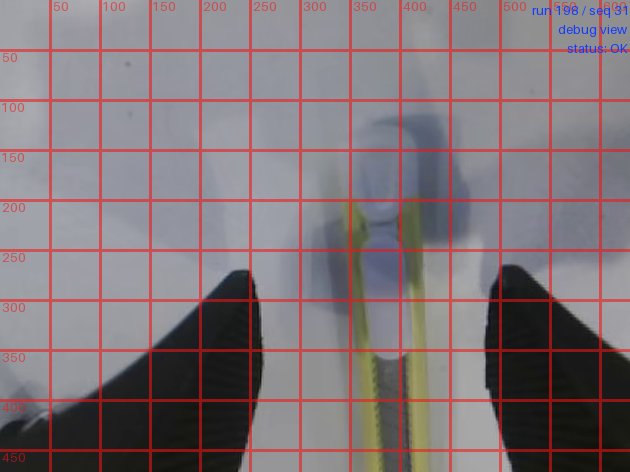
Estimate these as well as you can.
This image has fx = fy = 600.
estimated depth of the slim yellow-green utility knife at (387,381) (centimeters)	13.1
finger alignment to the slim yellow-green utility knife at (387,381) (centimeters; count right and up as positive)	[0.4, -2.5]
